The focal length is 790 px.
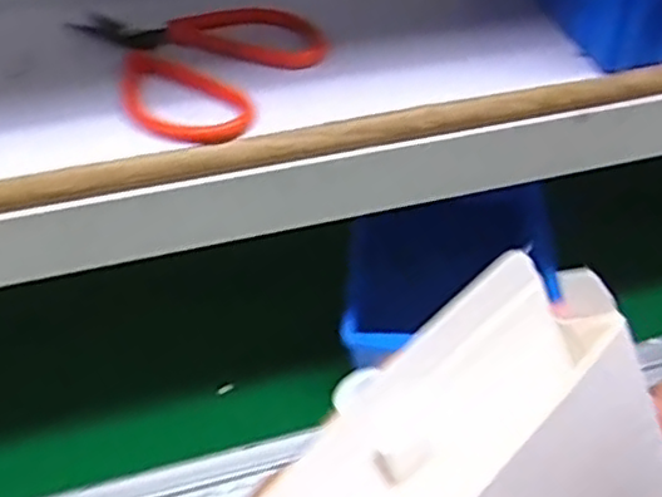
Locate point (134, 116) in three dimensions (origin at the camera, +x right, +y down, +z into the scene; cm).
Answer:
(-8.3, -5.7, 34.1)

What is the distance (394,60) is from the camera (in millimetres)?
425

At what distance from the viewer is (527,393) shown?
145 millimetres

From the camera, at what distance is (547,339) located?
0.480ft

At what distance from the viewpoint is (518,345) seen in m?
0.14

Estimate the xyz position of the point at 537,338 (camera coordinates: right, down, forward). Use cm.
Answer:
(3.8, 1.6, 14.6)

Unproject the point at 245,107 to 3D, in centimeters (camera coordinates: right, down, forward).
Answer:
(-3.7, -6.2, 34.3)

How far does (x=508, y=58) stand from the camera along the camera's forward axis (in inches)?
15.41

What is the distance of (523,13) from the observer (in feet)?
1.30

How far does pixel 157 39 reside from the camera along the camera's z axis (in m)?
0.39

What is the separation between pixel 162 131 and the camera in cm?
33.9

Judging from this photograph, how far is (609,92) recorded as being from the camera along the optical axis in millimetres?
360

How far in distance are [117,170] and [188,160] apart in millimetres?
29
